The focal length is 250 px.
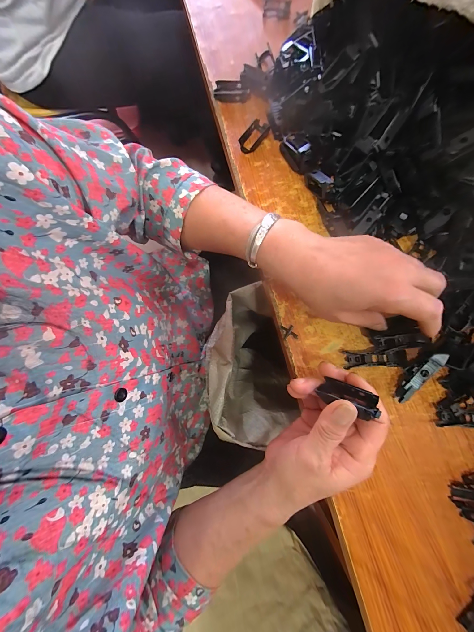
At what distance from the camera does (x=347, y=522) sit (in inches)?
9.92

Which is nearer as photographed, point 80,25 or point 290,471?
point 290,471

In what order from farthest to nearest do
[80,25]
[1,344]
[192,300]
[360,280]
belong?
[80,25] → [192,300] → [360,280] → [1,344]

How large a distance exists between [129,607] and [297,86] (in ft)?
1.731

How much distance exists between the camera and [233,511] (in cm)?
24.8

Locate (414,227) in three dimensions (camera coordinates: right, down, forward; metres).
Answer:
(0.209, -0.104, 0.291)

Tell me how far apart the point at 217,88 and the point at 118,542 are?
53.5cm

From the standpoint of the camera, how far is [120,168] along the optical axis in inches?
8.85

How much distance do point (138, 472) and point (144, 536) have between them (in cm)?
6.6

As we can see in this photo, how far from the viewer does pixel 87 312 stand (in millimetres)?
201

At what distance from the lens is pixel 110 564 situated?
0.672 ft

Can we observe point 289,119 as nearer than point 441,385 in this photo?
No

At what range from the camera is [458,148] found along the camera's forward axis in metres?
0.235

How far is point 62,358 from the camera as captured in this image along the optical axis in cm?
18.3

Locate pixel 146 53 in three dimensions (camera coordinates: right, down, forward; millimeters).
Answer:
(-192, -556, 522)

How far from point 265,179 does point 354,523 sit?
406 millimetres

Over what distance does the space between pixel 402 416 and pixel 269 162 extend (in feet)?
1.143

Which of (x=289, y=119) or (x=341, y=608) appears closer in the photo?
(x=289, y=119)

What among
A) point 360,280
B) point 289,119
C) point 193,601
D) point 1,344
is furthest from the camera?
point 289,119

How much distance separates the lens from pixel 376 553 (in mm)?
247

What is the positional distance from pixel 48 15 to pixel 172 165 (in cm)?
49.6

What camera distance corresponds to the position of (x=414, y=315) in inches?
8.09

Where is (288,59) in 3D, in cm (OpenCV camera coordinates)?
(6.6, -33.1, 31.8)
